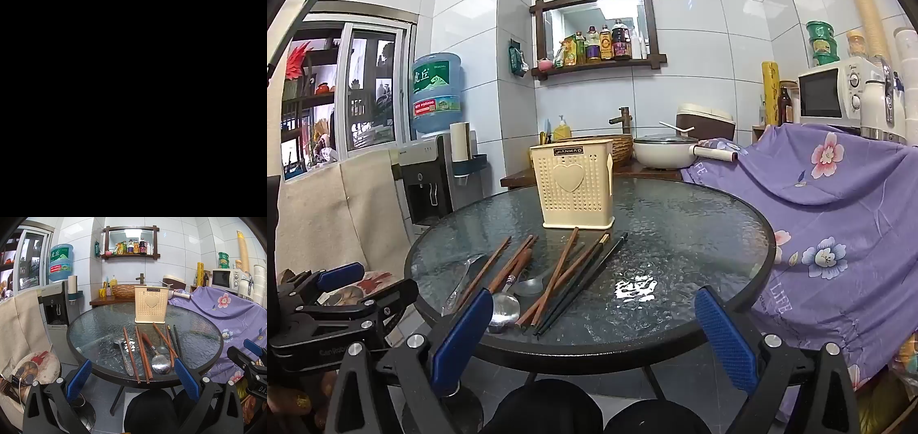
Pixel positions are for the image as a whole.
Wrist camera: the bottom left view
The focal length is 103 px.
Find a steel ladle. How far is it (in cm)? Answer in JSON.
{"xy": [122, 353], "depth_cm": 25.4}
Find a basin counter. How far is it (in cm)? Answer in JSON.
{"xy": [123, 292], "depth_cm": 96.2}
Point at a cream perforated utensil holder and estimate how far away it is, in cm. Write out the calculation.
Location: (151, 305)
Opposite edges: (135, 303), (167, 305)
Apparent size = sqrt((167 - 135)^2 + (305 - 303)^2) = 32 px
Physical size: about 13.1 cm
Distance from the camera = focal length * physical size / apparent size = 103 * 13.1 / 32 = 42.2 cm
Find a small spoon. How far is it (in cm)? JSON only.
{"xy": [162, 349], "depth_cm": 26.1}
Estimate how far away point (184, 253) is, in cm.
105.3
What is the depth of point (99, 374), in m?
0.203
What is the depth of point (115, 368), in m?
0.215
